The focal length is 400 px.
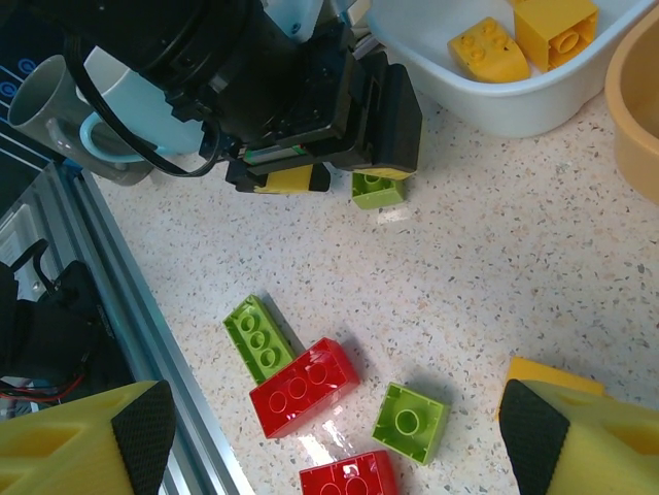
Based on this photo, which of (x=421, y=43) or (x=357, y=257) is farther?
(x=421, y=43)

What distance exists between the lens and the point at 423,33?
0.32 meters

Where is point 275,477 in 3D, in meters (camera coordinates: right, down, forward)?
(-0.035, 0.144, 0.255)

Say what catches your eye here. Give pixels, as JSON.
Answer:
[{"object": "grey mug", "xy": [41, 98]}]

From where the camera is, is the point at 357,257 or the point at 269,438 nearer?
the point at 269,438

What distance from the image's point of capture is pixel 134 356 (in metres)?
0.35

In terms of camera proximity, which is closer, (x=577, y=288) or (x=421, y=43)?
(x=577, y=288)

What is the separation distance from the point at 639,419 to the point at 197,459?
29.4 centimetres

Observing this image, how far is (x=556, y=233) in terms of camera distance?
9.14 inches

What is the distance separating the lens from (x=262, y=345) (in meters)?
0.28

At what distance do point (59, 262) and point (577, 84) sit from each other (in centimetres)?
51.6

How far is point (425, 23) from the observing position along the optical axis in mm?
318

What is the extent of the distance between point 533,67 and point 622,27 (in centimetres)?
8.6

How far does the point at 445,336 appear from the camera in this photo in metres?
0.24

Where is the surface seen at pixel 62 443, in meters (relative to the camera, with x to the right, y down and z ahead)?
(-0.046, 0.033, 0.069)

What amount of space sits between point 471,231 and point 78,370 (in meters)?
0.34

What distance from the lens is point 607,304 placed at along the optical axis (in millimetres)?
209

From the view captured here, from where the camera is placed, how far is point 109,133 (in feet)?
1.17
